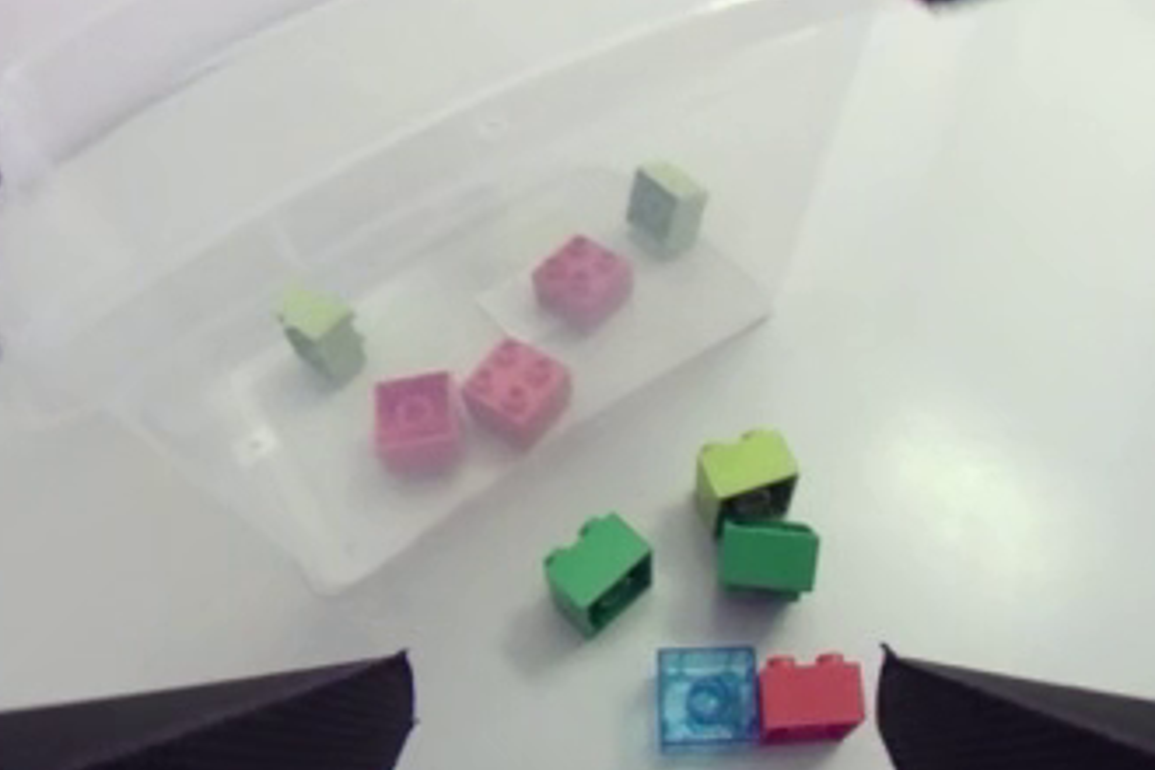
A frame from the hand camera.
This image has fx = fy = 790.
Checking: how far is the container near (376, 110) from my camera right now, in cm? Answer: 30.0
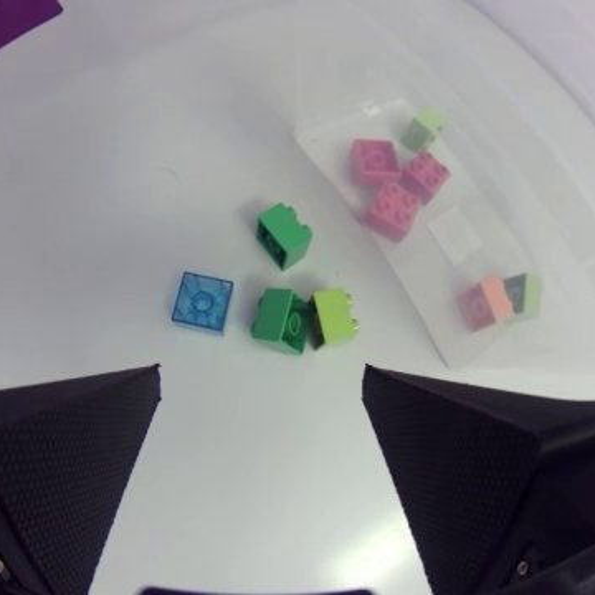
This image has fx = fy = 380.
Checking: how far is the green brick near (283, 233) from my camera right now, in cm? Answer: 23.0
